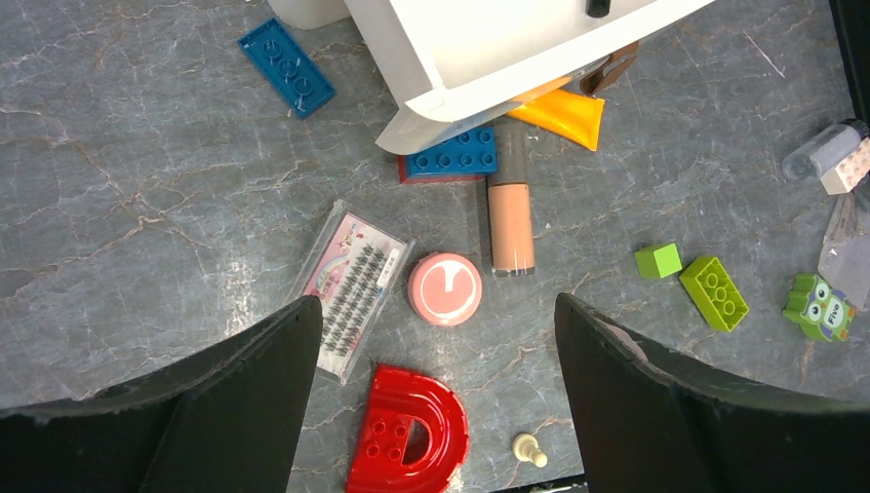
**Question:** Counting sideways only, which of the flat lash packet near x=353, y=289 or the orange tube sits farther from the right side of the frame?
A) the orange tube B) the flat lash packet
**Answer:** B

**Question:** If the image were displayed upside down on a monitor, which of the flat lash packet near x=353, y=289 or the orange tube would a viewer see further up the screen?
A) the flat lash packet B) the orange tube
**Answer:** A

**Question:** If this photo were flipped top-to-bottom, would the flat lash packet near x=353, y=289 be to the left or right of the orange tube?
A) left B) right
**Answer:** A

